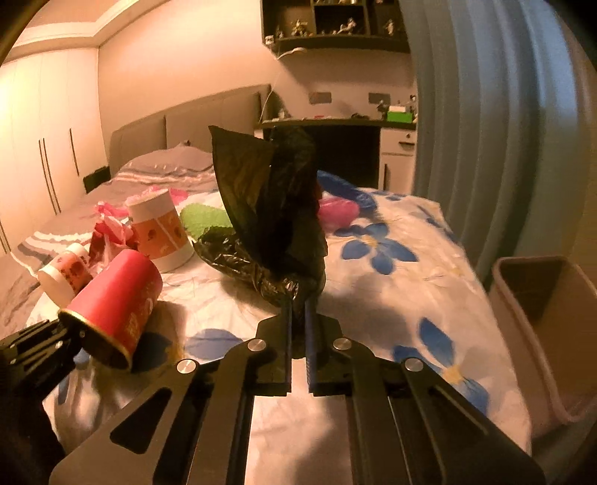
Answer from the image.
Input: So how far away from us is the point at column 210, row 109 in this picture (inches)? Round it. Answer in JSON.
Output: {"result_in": 57}
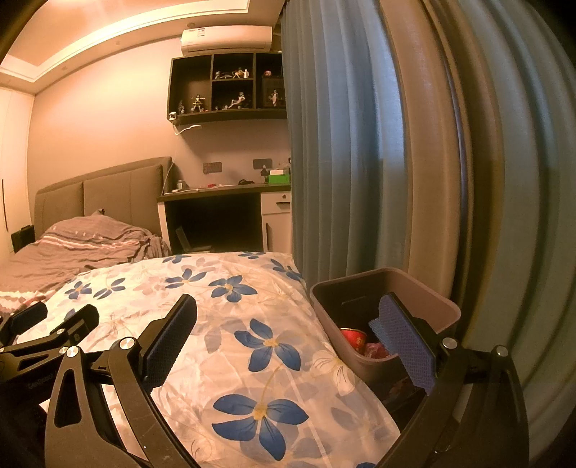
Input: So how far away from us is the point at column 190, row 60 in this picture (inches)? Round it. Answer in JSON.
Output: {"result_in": 51}
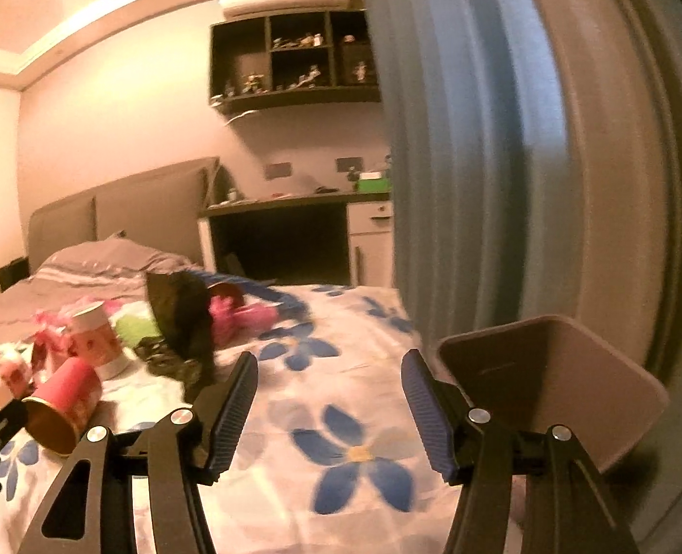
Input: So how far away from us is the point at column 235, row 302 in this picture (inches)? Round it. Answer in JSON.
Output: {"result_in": 14}
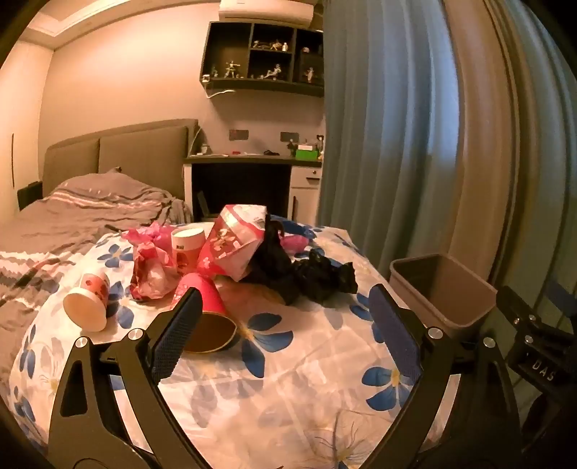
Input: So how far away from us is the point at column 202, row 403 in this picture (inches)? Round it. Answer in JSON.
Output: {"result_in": 6}
